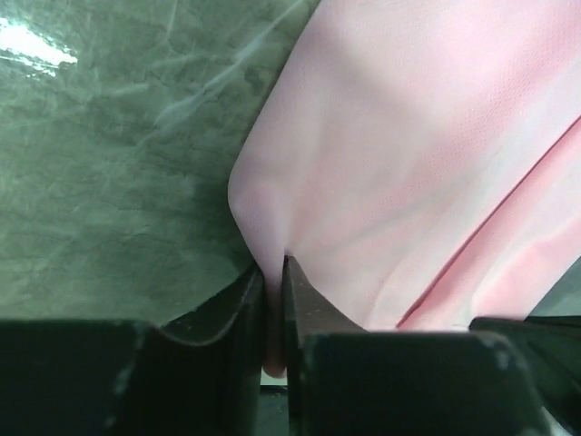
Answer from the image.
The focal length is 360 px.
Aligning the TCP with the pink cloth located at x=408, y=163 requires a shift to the right.
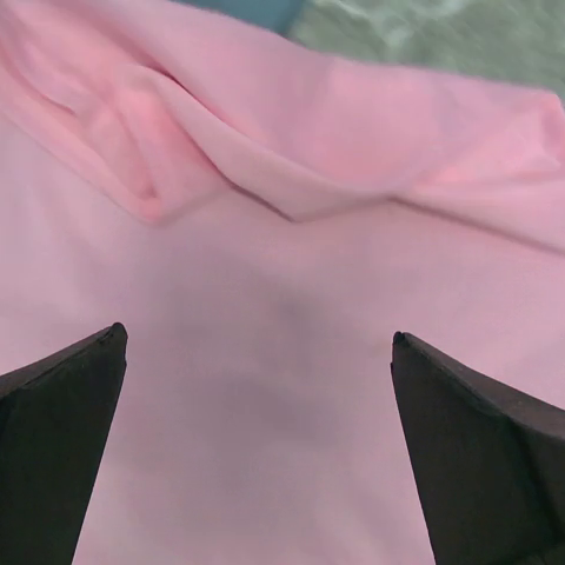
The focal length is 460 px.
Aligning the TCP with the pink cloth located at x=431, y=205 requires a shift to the right.
